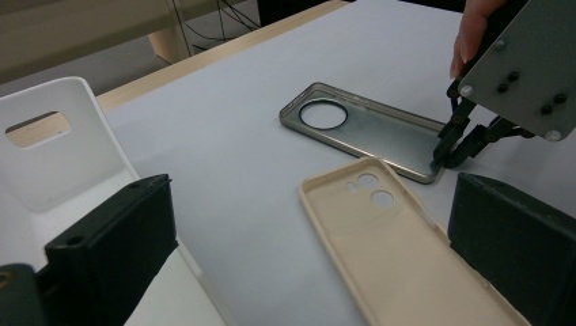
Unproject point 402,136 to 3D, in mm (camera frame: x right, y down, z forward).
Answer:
(115, -27, 295)

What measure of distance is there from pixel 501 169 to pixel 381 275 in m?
0.155

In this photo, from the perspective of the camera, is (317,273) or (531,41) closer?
(531,41)

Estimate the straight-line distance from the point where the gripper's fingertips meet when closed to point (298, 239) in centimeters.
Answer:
11.9

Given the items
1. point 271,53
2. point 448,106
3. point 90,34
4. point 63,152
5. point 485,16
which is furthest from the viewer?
point 90,34

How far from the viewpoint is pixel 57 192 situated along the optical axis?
26.2 cm

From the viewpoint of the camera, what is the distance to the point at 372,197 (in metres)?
0.244

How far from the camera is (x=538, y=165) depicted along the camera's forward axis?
0.843 ft

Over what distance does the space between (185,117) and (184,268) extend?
192 millimetres

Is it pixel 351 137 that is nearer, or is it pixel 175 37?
pixel 351 137

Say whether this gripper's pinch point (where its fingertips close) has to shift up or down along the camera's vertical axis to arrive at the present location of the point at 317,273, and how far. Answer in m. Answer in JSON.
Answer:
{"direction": "down", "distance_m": 0.068}

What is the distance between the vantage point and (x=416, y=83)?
0.362 m

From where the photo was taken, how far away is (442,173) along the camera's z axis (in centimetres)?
25.8

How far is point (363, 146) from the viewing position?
28.9 centimetres

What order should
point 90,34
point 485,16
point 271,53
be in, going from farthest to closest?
1. point 90,34
2. point 271,53
3. point 485,16

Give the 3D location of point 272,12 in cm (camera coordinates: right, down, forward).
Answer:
(-8.1, -78.6, 153.0)

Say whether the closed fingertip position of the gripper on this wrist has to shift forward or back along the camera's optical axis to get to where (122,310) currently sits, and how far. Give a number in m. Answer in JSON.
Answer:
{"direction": "back", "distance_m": 0.045}

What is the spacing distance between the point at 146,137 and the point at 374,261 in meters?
0.264

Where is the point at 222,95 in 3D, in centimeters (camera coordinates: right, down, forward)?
(-8.3, -8.6, 37.4)

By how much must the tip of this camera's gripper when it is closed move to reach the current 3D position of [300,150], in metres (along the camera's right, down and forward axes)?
(0.003, -0.021, 0.179)

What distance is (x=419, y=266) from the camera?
0.199 meters

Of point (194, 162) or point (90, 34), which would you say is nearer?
point (194, 162)

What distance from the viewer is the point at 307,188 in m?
0.251

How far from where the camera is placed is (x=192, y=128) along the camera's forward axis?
0.330 metres

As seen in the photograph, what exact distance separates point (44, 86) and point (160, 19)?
1552mm

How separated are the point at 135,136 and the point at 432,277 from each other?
12.39 inches

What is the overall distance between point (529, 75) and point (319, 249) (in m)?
0.165
